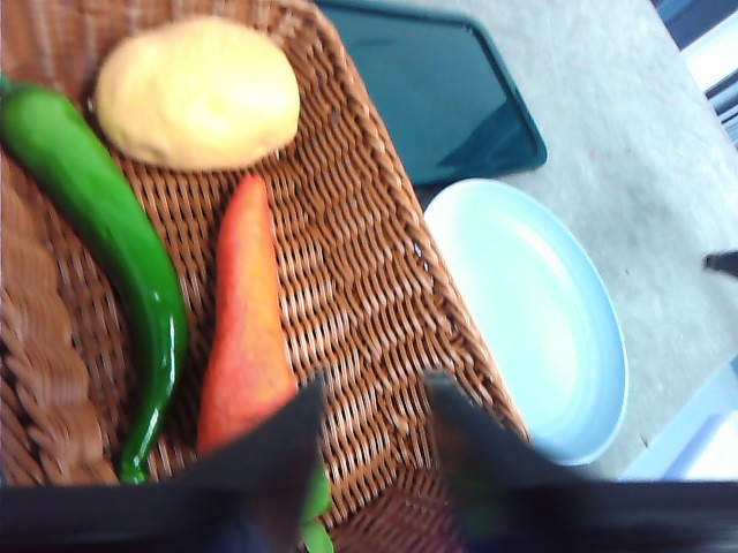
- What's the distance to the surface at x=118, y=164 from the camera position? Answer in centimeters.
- about 25.1 centimetres
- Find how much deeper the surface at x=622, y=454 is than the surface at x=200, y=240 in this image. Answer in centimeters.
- about 13.3 centimetres
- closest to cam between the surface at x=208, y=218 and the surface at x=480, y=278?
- the surface at x=208, y=218
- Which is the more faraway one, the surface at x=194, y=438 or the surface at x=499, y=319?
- the surface at x=499, y=319
